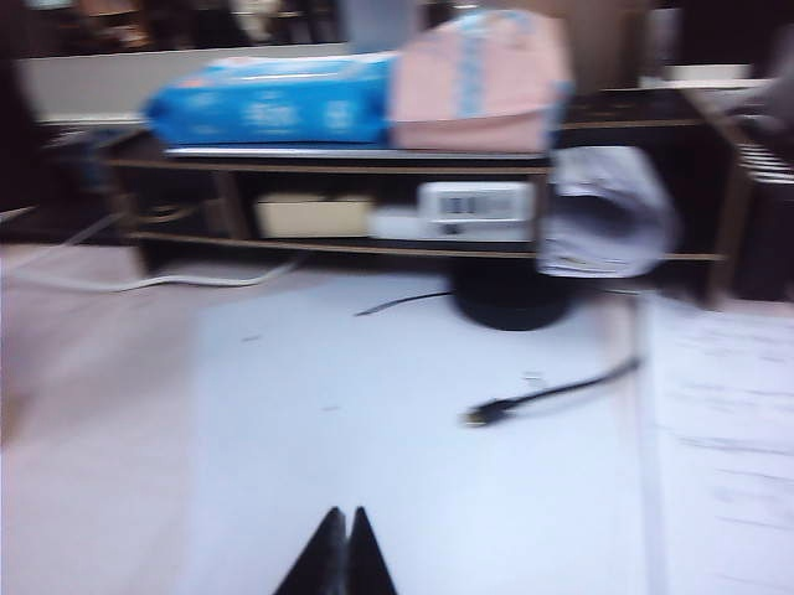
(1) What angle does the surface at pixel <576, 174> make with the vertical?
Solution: 85°.
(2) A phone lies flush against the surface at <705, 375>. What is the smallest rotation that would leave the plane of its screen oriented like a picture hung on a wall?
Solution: 89°.
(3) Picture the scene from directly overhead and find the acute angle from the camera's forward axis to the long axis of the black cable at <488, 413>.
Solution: 72°.
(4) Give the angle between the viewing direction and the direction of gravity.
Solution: 59°.
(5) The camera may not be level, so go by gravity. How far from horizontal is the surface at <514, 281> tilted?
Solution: 2°.
